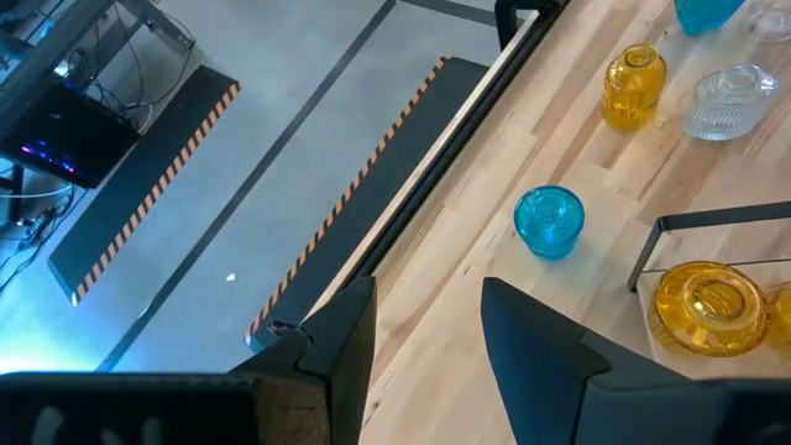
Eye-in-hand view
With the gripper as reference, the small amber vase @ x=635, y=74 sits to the right.
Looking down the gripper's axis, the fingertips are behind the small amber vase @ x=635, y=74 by 36.4 centimetres.
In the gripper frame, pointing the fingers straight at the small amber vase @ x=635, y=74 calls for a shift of 24.6 centimetres to the right and 6.3 centimetres up.
